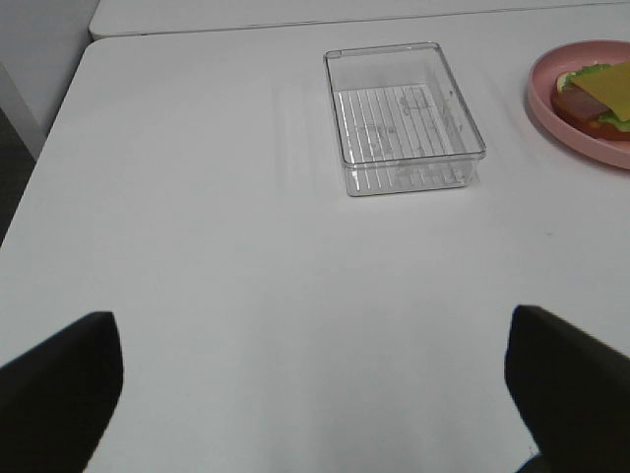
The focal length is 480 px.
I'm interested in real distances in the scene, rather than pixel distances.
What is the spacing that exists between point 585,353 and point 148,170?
481 mm

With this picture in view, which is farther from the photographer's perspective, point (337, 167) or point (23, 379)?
point (337, 167)

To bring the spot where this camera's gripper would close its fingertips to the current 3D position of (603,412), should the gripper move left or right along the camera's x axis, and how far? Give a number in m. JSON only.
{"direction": "right", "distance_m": 0.051}

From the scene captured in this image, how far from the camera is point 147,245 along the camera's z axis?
17.66 inches

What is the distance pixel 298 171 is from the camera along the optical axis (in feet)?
1.661

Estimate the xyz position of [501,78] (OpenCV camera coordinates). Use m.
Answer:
(0.230, -0.167, 0.599)

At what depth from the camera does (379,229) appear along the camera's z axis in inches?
17.92

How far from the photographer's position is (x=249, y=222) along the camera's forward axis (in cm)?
46.4

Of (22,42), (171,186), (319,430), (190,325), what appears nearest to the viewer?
(319,430)

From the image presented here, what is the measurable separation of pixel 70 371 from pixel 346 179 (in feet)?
1.302

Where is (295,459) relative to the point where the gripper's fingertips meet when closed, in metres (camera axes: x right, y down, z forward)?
(-0.012, 0.132, 0.208)

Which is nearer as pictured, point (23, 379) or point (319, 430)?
point (23, 379)

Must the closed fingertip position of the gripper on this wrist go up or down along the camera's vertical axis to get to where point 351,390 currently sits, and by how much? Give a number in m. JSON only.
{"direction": "down", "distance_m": 0.097}

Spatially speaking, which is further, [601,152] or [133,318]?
[601,152]

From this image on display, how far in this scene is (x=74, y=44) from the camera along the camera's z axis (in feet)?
2.146

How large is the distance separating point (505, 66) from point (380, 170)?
0.896 ft

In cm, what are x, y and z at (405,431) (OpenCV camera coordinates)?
(6.3, 14.9, 33.9)

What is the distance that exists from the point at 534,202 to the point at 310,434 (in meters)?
0.300

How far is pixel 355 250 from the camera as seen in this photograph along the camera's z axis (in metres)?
0.439

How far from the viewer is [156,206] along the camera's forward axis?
479 millimetres

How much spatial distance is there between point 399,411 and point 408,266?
12.5 centimetres

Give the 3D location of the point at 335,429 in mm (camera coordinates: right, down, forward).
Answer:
(15, 149, 340)

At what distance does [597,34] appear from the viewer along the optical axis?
25.58 inches

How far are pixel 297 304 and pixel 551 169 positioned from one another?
0.297 m

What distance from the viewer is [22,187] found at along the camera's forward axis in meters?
0.517

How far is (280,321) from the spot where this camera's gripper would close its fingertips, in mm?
281

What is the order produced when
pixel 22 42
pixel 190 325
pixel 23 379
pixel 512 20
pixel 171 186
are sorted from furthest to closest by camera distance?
1. pixel 512 20
2. pixel 22 42
3. pixel 171 186
4. pixel 190 325
5. pixel 23 379
